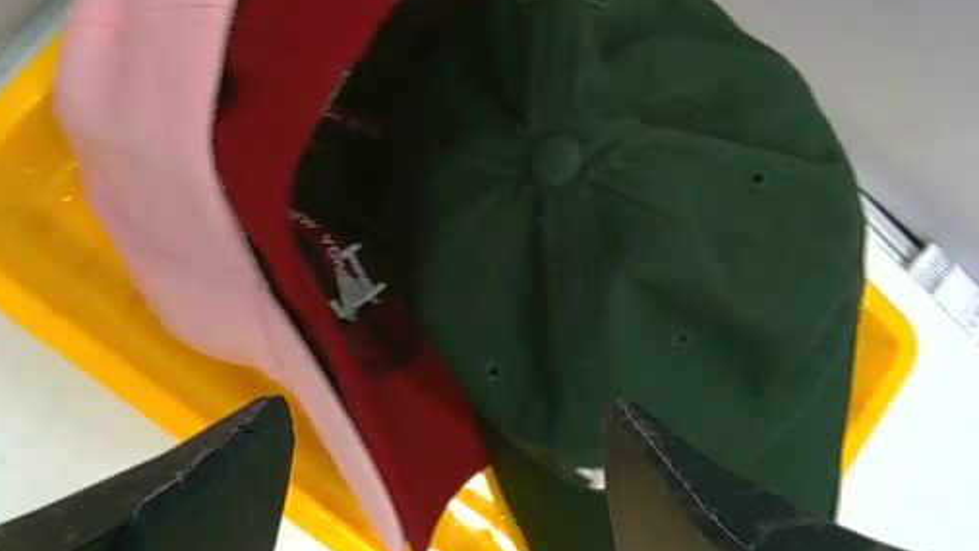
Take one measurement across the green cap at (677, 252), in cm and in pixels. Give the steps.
Real size ≈ 16.1 cm
Edges: (447, 361), (851, 170)
Apparent size = sqrt((851 - 447)^2 + (361 - 170)^2) = 447 px
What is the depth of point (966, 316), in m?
0.472
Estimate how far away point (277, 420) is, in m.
0.140
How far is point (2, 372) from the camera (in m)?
0.317
